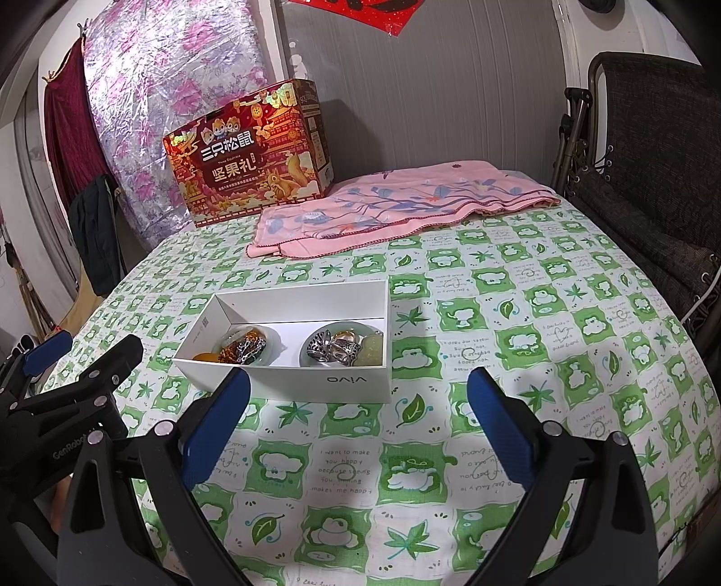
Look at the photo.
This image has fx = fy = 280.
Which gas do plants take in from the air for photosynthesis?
Carbon dioxide
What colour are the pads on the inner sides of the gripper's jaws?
The pads are dark blue.
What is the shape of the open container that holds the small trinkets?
Rectangular
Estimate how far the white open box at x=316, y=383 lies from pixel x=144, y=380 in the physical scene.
Close to 22.4 centimetres.
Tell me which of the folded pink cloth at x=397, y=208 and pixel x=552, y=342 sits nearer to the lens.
Pixel x=552, y=342 is nearer.
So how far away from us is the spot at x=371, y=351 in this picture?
Somewhere near 21.4 centimetres.
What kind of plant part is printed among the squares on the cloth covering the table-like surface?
Green leaves
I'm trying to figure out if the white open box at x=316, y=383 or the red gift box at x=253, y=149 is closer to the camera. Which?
The white open box, I think.
